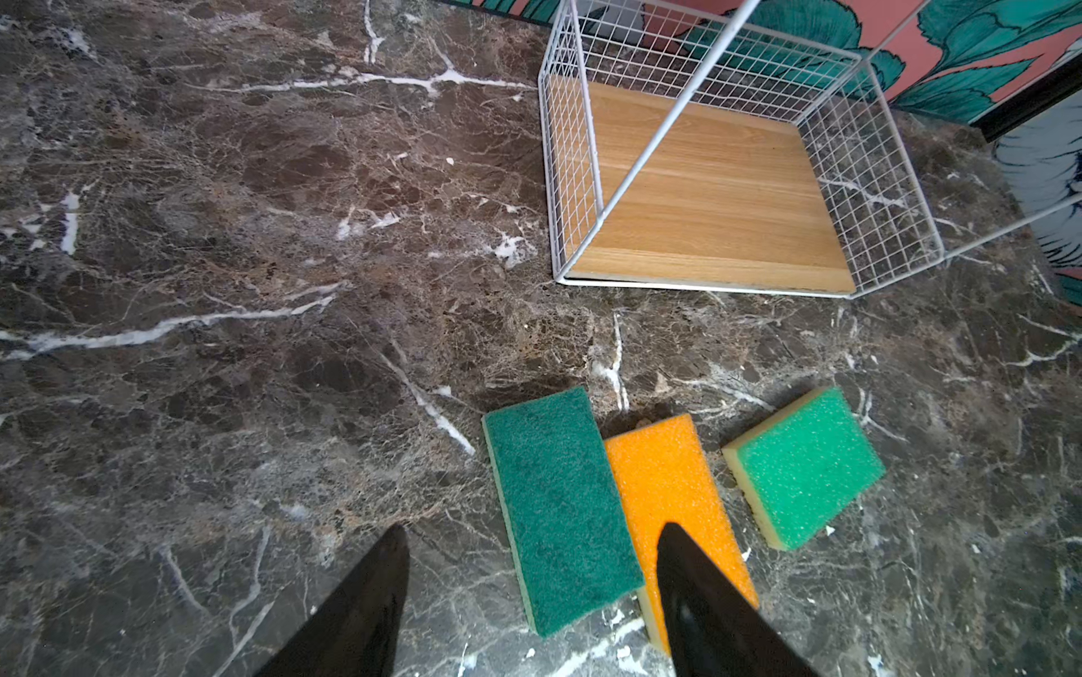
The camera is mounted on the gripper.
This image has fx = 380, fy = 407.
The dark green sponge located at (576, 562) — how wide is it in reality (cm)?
7.1 cm
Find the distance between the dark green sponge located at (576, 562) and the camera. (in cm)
21.8 cm
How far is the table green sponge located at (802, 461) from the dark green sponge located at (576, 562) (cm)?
18.6 cm
